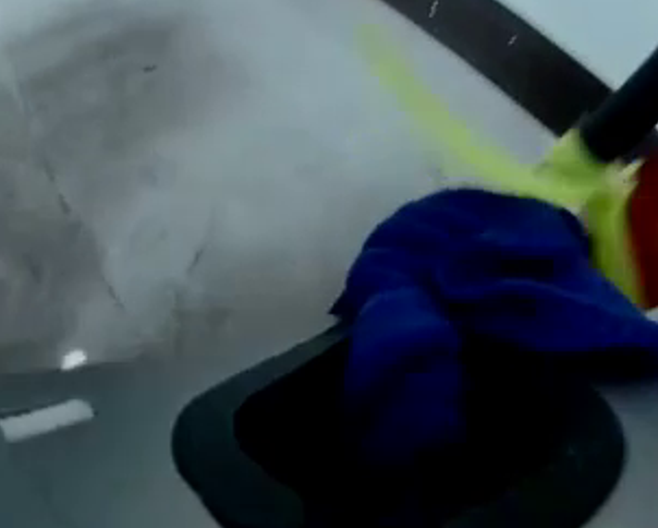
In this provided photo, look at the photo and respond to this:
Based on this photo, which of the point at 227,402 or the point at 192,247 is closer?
the point at 227,402

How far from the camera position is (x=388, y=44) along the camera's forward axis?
28.1cm

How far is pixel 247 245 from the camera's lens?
175mm

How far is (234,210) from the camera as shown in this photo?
7.10 inches

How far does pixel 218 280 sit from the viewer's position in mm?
166

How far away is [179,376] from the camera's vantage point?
0.149 meters

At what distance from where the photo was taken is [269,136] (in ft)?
0.672

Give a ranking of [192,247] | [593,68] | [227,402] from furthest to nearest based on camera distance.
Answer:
[593,68], [192,247], [227,402]

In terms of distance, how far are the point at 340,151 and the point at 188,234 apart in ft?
0.357

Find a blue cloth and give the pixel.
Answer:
[480,273]

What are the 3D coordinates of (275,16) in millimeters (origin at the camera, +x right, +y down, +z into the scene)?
(-63, -227, 259)

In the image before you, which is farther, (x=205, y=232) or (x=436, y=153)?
(x=436, y=153)

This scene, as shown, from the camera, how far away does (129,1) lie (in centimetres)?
22.1

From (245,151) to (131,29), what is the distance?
15.5cm

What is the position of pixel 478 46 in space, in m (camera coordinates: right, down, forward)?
(0.158, -0.232, 0.279)

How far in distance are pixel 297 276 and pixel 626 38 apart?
0.353 meters

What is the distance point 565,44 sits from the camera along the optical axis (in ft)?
0.720

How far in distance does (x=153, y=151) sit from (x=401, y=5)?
32.9 centimetres
